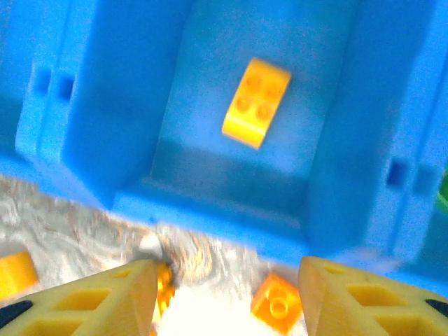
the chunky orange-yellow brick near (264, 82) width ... 32 millimeters
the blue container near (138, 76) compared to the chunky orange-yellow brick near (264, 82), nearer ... The blue container
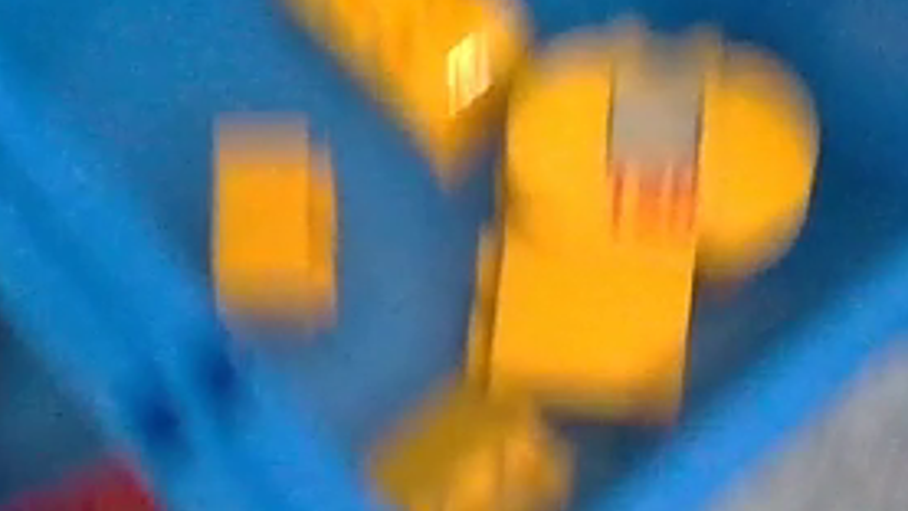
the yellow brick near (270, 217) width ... 26 millimeters
